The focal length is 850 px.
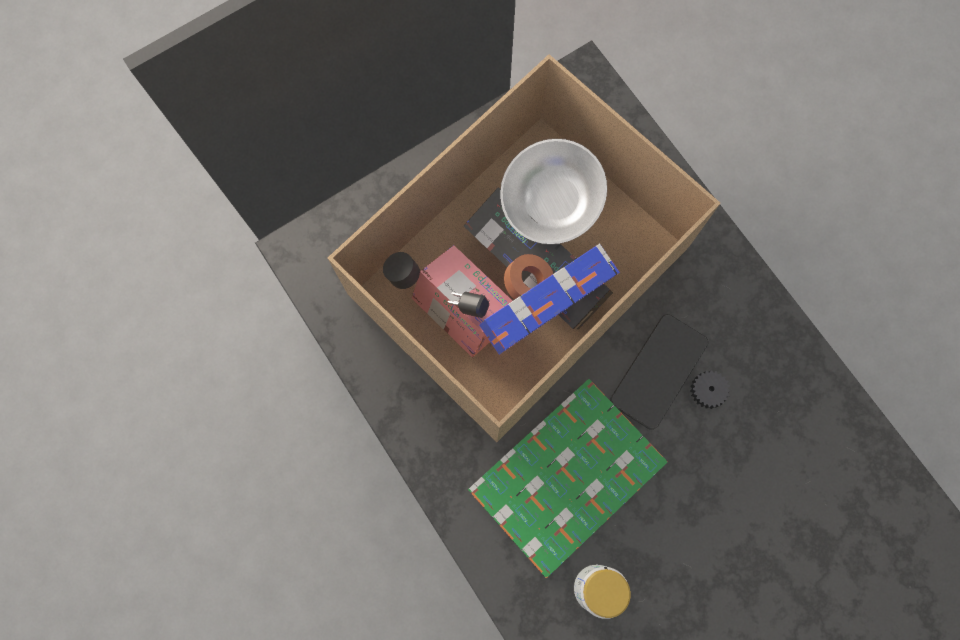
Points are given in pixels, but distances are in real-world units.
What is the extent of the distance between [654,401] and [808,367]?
0.23 meters

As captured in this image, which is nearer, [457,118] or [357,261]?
[357,261]

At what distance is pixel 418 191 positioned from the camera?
1113 millimetres

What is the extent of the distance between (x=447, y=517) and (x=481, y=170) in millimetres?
501

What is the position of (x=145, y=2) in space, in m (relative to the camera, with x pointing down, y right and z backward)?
(-0.893, -0.941, -2.381)

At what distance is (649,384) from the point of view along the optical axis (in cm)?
117.8

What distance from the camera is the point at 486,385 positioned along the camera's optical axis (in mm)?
1183

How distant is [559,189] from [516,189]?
0.06 metres

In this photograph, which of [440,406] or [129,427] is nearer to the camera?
[440,406]

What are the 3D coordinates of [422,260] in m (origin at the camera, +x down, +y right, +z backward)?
(-0.086, -0.083, -1.228)

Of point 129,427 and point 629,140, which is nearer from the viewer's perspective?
point 629,140

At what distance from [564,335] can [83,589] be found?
4.778 feet

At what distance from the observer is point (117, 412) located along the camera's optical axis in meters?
2.10

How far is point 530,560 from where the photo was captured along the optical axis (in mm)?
1128

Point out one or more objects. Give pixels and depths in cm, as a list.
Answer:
- gear (715, 387): 116.8 cm
- box (548, 298): 106.5 cm

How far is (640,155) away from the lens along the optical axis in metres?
1.13

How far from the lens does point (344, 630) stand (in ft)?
6.47

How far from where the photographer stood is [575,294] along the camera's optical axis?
107.3 cm
